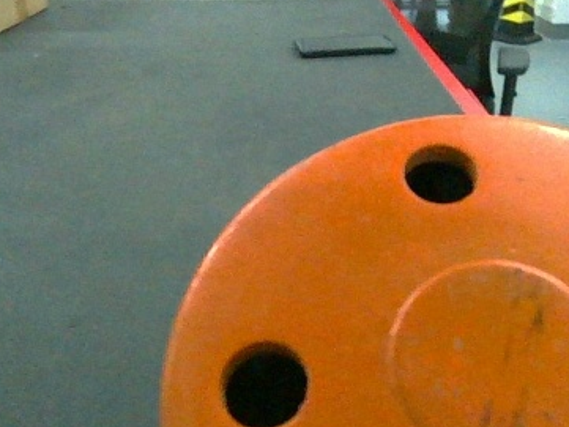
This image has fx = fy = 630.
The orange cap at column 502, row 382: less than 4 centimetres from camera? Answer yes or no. no
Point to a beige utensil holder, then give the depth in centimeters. The camera can't see the beige utensil holder from here.
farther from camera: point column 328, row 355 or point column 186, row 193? Point column 186, row 193 sits farther back.
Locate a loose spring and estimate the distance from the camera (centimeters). I can't answer that: there isn't a loose spring in the photo.
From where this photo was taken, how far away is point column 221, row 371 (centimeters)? Its depth is about 7.3 centimetres.
